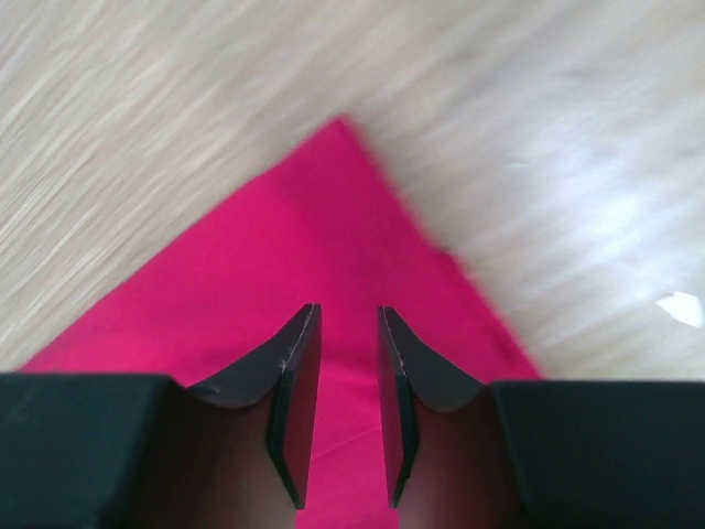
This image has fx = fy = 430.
tool tip to the pink garment at [316, 230] along axis (millimeters) = 61
lateral move to align with the pink garment at [316, 230] (millimeters; positive means left) = +15
